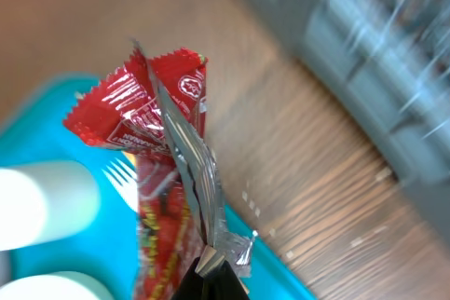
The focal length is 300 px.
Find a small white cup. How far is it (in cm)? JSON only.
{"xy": [25, 205], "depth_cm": 20.7}
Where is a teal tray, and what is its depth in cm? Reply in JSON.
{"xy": [97, 252], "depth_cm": 28.9}
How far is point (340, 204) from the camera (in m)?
0.286
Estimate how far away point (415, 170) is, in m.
0.241
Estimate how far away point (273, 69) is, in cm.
28.8
